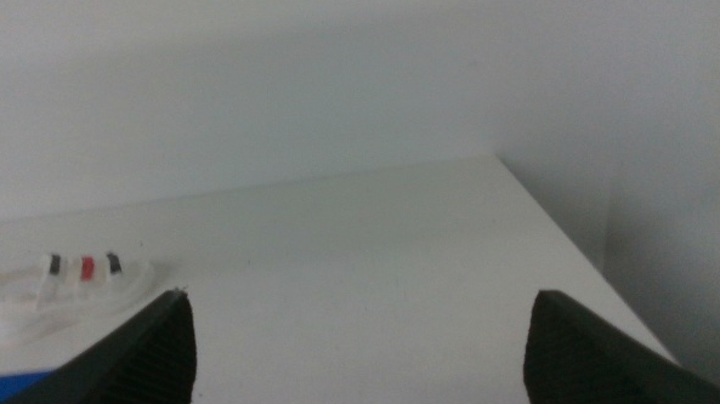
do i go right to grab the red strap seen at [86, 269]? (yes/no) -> no
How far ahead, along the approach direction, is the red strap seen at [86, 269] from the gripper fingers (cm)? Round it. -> Looks like 31 cm.
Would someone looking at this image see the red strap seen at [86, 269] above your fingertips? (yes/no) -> Yes.
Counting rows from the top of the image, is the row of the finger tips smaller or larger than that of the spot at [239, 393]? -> The row number is smaller for the finger tips.
